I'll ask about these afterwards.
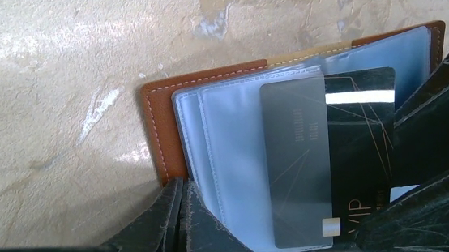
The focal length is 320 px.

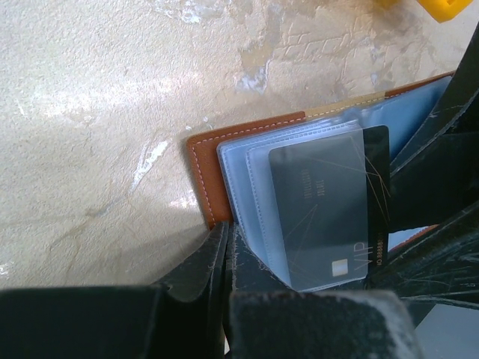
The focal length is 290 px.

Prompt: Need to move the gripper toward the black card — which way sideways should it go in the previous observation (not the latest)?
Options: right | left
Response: right

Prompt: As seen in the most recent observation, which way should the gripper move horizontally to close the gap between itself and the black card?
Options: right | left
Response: right

